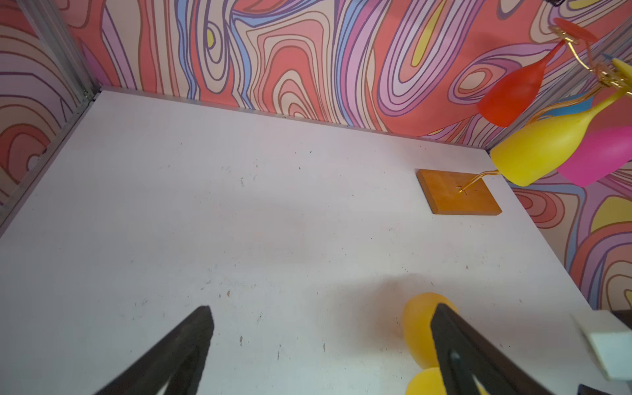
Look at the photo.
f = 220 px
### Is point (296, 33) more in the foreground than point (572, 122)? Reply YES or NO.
NO

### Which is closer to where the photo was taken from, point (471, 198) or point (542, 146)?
point (542, 146)

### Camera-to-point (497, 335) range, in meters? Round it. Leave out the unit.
0.42

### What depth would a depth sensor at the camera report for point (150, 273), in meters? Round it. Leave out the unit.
0.33

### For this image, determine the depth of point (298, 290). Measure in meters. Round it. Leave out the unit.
0.37

